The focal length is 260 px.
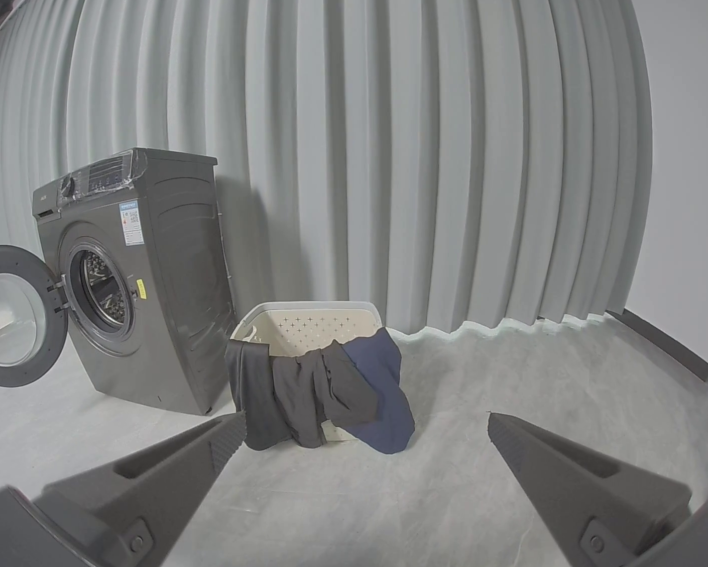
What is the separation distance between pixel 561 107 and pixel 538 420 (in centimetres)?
130.0

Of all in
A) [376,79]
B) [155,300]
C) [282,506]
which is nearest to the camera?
[282,506]

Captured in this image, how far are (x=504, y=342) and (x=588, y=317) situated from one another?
0.725m

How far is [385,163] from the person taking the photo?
39.60 inches

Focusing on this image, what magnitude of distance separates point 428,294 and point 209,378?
980mm

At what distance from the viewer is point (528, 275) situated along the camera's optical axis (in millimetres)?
1152

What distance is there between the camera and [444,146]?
986 mm

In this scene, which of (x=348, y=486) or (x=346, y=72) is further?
(x=346, y=72)

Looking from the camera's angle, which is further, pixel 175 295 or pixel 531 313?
pixel 531 313

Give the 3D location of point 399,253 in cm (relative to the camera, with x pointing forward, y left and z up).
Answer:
(112.8, -19.8, 13.3)

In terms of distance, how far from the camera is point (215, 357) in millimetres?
856

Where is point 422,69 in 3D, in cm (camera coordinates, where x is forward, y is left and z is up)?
(82.9, -26.3, 84.1)

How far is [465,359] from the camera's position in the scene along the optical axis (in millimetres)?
1054

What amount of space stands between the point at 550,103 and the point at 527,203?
19.30 inches

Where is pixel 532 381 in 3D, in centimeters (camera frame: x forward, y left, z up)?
(86.8, -70.0, -38.6)

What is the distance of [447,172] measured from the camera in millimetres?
1013

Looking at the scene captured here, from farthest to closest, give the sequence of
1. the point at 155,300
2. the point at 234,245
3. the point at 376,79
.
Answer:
the point at 234,245
the point at 376,79
the point at 155,300

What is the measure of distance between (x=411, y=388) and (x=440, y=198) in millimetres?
784

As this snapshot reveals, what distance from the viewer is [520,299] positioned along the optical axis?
3.945 ft

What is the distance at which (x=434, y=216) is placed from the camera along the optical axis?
3.560 feet

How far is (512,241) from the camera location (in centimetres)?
105.9

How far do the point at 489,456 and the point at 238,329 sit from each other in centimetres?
78.3
